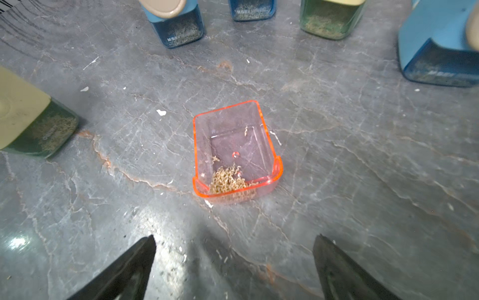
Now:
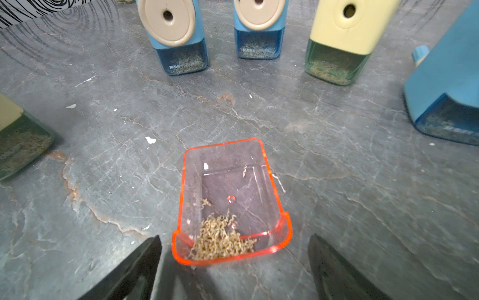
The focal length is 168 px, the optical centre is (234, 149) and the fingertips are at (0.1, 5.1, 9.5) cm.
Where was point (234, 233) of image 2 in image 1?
[240, 179]
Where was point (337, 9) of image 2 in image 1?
out of view
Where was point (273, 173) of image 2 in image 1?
[270, 130]
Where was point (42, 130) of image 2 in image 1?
[67, 113]
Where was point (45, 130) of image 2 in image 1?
[70, 113]
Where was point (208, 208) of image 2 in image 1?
[218, 163]
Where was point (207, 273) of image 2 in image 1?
[221, 209]
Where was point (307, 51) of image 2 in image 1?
[301, 6]
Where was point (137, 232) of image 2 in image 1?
[164, 186]
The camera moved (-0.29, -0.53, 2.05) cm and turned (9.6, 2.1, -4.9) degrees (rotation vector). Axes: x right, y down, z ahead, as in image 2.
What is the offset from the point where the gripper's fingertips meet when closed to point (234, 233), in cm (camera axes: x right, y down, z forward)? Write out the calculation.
Match in image 1: (240, 179)
Lens distortion: small, but non-square pixels can throw off triangulation
Estimated depth: about 10.5 cm
Right of the camera: about 0.0 cm
Down from the camera: about 4.9 cm
Offset = (right, down, depth) - fingertips = (0.0, 4.9, 10.5) - (0.1, 5.1, 9.5) = (-0.1, -0.2, 1.0) cm
Between the fingers? maybe
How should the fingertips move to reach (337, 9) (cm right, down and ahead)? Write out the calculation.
Match in image 1: out of view, so can't triangulate
Estimated depth: about 13.2 cm
Right of the camera: about 8.2 cm
Down from the camera: about -10.3 cm
Offset = (right, down, depth) - fingertips = (8.2, -10.3, 13.2) - (0.1, 5.1, 9.5) = (8.1, -15.4, 3.7) cm
Between the fingers? no
